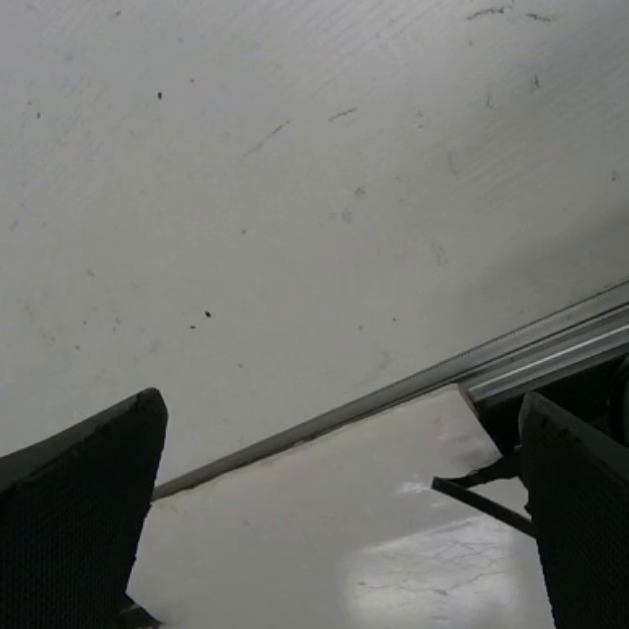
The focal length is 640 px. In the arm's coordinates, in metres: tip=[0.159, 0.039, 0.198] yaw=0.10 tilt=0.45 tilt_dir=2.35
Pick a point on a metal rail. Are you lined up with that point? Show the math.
Metal rail: pixel (628, 317)
Going straight down, the gripper lands at: (470, 171)
Offset right in the image ≈ 0.087 m
Offset up in the image ≈ -0.068 m
Image right, in the arm's axes = (cos(yaw), sin(yaw)) = (cos(0.10), sin(0.10)) = (0.995, 0.100)
Image up, in the arm's axes = (-sin(yaw), cos(yaw)) = (-0.100, 0.995)
Move = offset right * image right + offset up * image up = 0.087 * (0.995, 0.100) + (-0.068) * (-0.100, 0.995) = (0.093, -0.059) m
Target = tip + move = (0.159, 0.039) + (0.093, -0.059) = (0.252, -0.020) m
Distance to move = sqrt(0.093^2 + (-0.059)^2) = 0.110 m
Lined up (within 0.02 m)? 0.110 >= 0.02, so no
